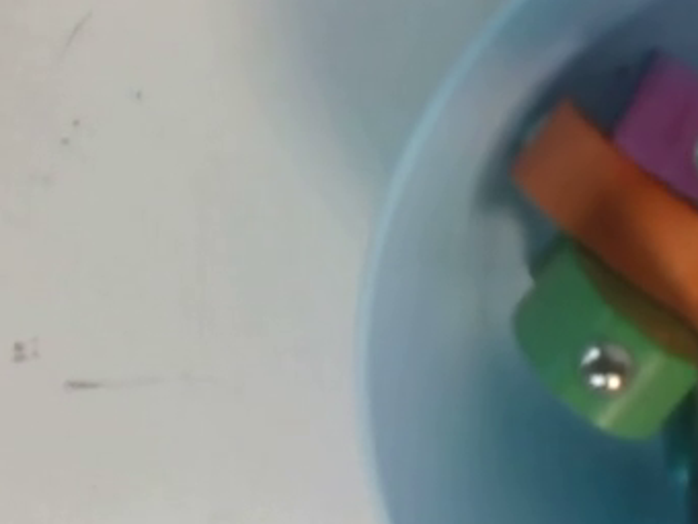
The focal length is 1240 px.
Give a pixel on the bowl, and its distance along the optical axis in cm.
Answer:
[403,298], 15.3 cm

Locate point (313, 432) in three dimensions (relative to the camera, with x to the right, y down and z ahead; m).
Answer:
(-0.006, 0.027, 0.200)

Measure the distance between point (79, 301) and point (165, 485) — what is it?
0.033m

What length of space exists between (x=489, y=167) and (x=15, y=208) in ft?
0.268

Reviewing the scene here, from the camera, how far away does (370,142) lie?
7.46 inches

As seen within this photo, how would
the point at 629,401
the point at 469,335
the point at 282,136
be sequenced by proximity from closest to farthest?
the point at 629,401
the point at 469,335
the point at 282,136

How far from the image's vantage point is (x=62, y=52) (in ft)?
0.645

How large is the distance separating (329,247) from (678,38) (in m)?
0.062

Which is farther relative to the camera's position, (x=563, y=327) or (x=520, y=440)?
(x=520, y=440)

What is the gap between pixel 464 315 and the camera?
6.74 inches

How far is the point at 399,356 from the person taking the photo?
0.154 m

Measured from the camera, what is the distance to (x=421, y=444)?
158 millimetres

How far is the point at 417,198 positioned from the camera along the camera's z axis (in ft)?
0.481

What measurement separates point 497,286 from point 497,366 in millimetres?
12

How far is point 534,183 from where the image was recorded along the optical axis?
16.2cm

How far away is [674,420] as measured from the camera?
0.562ft

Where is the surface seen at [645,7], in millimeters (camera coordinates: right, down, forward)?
(40, -34, 163)
